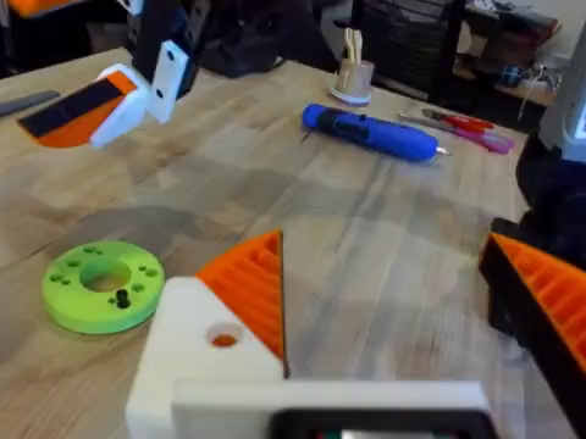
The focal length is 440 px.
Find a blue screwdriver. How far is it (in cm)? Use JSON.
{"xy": [396, 139], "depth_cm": 64.4}
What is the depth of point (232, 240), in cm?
44.2
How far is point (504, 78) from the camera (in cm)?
169.1
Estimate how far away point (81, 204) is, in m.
0.45
